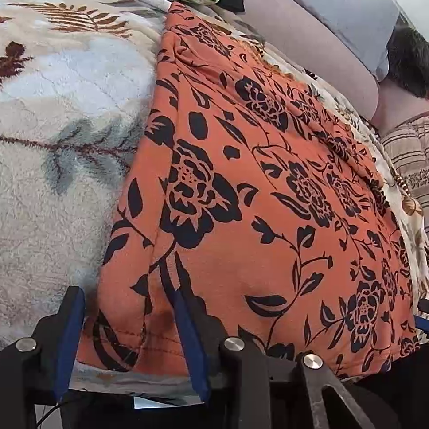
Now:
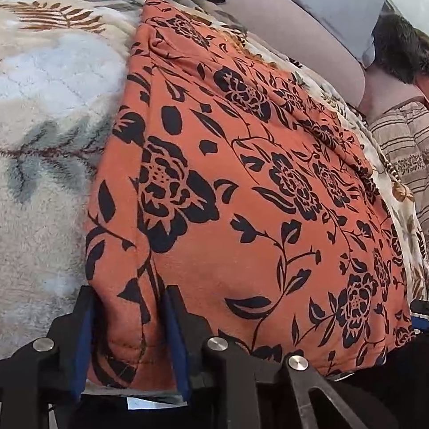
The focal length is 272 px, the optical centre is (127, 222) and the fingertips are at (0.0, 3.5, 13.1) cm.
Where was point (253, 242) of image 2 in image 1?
[271, 243]
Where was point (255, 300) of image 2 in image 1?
[272, 299]
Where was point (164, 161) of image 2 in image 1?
[192, 163]
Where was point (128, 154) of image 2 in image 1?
[159, 155]
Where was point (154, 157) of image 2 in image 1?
[183, 159]
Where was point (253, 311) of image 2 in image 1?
[270, 309]
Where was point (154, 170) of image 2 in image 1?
[183, 171]
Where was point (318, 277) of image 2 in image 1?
[329, 281]
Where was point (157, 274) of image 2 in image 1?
[180, 268]
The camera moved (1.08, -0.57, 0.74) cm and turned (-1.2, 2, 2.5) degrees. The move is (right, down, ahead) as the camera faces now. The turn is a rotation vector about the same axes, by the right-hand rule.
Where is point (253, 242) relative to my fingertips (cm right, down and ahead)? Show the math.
Same point in image 1: (271, 243)
Lens distortion: significant, but it mostly cancels in the depth
Corrected for the turn = (271, 243) rotated by (1.2, -2, -2.5) degrees = (260, 231)
Parallax in y = 231 − 242 = -11 px
Pixels from centre = 231 − 222 = 9 px
Depth = (focal length × move down − pixels from centre × move ahead) / parallax = (272 × (-0.57) − 9 × 0.74) / (-11) = (-155.04 − 6.66) / (-11) = -161.7 / (-11) = 14.7 cm
Right of the camera ≈ 7.4 cm
Down from the camera ≈ 1.2 cm
Offset = (right, down, depth) − fingertips = (7.4, 1.2, 14.7) − (0.0, 3.5, 13.1) = (7.4, -2.3, 1.6) cm
Is that point where the fingertips would close? no
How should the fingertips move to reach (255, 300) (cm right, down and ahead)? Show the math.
Same point in image 1: (272, 299)
Lens distortion: significant, but it mostly cancels in the depth
Corrected for the turn = (272, 299) rotated by (1.2, -2, -2.5) degrees = (262, 286)
Parallax in y = 286 − 300 = -14 px
Pixels from centre = 286 − 222 = 64 px
Depth = (focal length × move down − pixels from centre × move ahead) / parallax = (272 × (-0.57) − 64 × 0.74) / (-14) = (-155.04 − 47.36) / (-14) = -202.4 / (-14) = 14.5 cm
Right of the camera ≈ 7.8 cm
Down from the camera ≈ 4.6 cm
Offset = (right, down, depth) − fingertips = (7.8, 4.6, 14.5) − (0.0, 3.5, 13.1) = (7.8, 1.1, 1.4) cm
Is that point where the fingertips would close? no
